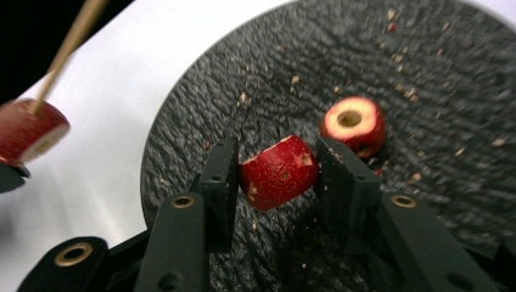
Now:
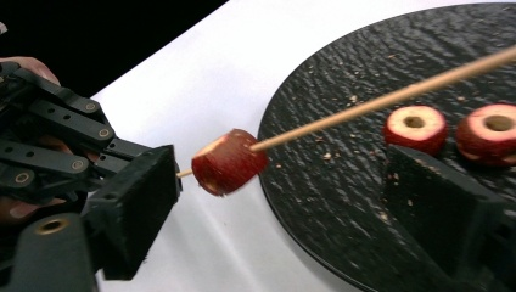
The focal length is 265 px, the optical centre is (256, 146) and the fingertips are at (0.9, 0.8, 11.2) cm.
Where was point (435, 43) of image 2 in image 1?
[319, 31]
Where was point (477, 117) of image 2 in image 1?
[334, 113]
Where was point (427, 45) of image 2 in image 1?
[312, 34]
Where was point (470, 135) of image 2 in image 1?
[326, 133]
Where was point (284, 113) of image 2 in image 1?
[174, 120]
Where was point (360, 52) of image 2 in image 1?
[252, 45]
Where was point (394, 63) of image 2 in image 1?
[282, 55]
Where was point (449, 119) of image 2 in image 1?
[317, 118]
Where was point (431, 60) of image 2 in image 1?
[314, 49]
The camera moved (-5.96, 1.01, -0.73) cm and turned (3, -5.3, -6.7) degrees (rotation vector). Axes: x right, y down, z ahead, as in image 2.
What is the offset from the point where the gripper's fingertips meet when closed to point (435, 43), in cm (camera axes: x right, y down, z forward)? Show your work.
Match in image 1: (319, 31)
Lens distortion: small
Without the rotation = (319, 31) rotated by (-3, 5.3, 6.7) degrees = (356, 54)
Disparity in x = 356 - 435 = -79 px
Pixels from centre = 356 - 256 = 100 px
Depth = (focal length * move right - pixels from centre * move ahead) / disparity = (265 * (-5.96) - 100 * (-0.73)) / (-79) = (-1579.4 - (-73)) / (-79) = -1506.4 / (-79) = 19.1 cm
Right of the camera ≈ 13.0 cm
Down from the camera ≈ -7.6 cm
From the fingertips = (right, down, depth) - fingertips = (13.0, -7.6, 19.1) - (0.9, 0.8, 11.2) = (12.1, -8.4, 7.9) cm
Between the fingers? no
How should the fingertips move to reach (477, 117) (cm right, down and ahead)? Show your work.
Match in image 1: (334, 113)
Lens distortion: small
Without the rotation = (334, 113) rotated by (-3, 5.3, 6.7) degrees = (364, 137)
Disparity in x = 364 - 477 = -113 px
Pixels from centre = 364 - 256 = 108 px
Depth = (focal length * move right - pixels from centre * move ahead) / disparity = (265 * (-5.96) - 108 * (-0.73)) / (-113) = (-1579.4 - (-78.84)) / (-113) = -1500.56 / (-113) = 13.3 cm
Right of the camera = (x - centre x) * depth / focal length = (477 - 256) * 13.3 / 265 = 11.1 cm
Down from the camera = (y - centre y) * depth / focal length = (117 - 146) * 13.3 / 265 = -1.5 cm
From the fingertips = (right, down, depth) - fingertips = (11.1, -1.5, 13.3) - (0.9, 0.8, 11.2) = (10.2, -2.3, 2.1) cm
Between the fingers? no
